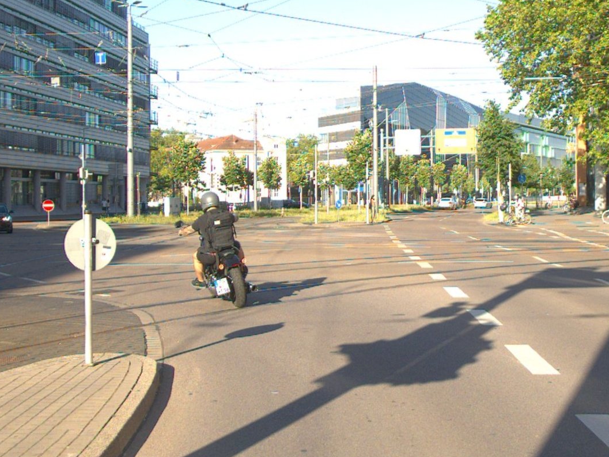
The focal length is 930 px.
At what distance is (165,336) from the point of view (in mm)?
10395

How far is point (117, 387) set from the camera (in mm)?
7118

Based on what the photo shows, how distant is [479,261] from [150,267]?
24.6ft

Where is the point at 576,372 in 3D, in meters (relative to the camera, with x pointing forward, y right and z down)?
(8.06, 2.38, 1.21)

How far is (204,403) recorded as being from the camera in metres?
7.25

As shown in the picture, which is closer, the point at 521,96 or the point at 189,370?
the point at 189,370

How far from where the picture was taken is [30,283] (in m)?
17.9

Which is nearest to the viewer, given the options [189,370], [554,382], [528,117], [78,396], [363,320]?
[78,396]

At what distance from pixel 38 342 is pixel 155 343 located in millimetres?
1390

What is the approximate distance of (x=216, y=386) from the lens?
756cm

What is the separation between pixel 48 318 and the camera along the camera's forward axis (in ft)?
40.4

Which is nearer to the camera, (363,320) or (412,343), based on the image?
(412,343)

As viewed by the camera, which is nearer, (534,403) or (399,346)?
(534,403)

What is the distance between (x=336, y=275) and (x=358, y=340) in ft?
27.8

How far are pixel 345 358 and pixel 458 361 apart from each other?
107 cm

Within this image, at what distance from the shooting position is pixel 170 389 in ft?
24.6

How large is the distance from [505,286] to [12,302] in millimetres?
7837

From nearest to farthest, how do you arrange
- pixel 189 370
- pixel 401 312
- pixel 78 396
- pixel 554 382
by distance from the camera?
pixel 78 396
pixel 554 382
pixel 189 370
pixel 401 312

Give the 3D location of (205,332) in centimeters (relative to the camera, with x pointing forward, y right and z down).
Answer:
(1066, -111, 111)

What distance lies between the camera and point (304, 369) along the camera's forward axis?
837cm

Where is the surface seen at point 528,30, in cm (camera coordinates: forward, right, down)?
(5228, 1284, -1081)

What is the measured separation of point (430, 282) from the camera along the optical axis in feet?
53.6

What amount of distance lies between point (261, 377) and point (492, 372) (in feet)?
6.64
